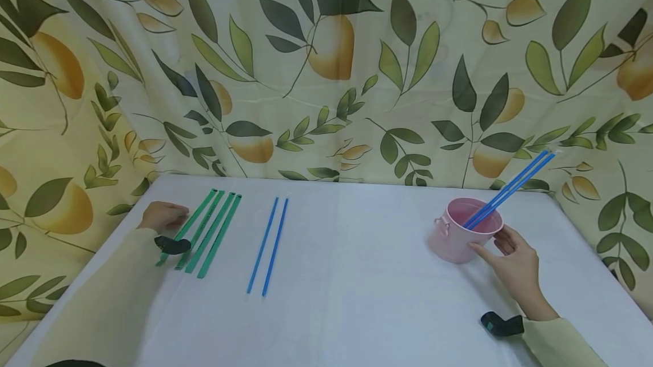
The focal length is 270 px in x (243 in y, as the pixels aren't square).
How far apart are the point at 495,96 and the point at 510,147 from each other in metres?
0.148

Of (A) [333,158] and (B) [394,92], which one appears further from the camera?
(A) [333,158]

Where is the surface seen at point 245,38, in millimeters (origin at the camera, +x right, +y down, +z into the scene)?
(-136, -269, 461)

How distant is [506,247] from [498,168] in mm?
248

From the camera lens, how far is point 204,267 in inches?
20.07

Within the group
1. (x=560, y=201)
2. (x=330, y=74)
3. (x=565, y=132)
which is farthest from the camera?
(x=560, y=201)

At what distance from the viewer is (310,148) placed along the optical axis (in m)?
0.639

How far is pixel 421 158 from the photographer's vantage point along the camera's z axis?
0.636 metres

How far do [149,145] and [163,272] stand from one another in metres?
0.348

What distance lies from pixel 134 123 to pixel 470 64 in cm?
69.1

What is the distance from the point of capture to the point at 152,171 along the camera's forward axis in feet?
2.350

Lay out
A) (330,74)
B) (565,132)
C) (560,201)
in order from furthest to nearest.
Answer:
(560,201)
(565,132)
(330,74)

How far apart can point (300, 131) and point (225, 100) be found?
0.166 meters

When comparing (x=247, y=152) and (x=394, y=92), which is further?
(x=247, y=152)

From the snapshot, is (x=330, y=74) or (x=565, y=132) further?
(x=565, y=132)

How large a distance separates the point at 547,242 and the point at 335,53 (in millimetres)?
587

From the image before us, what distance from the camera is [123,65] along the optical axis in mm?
513

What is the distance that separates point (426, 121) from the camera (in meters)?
0.564

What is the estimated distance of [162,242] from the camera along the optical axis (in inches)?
18.22

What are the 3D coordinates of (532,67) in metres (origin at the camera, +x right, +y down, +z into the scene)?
(0.349, -0.218, 0.485)

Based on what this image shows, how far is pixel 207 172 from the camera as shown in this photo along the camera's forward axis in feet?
2.338

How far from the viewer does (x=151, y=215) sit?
0.492 meters

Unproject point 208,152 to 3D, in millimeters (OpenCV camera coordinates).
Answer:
(-284, -84, 649)
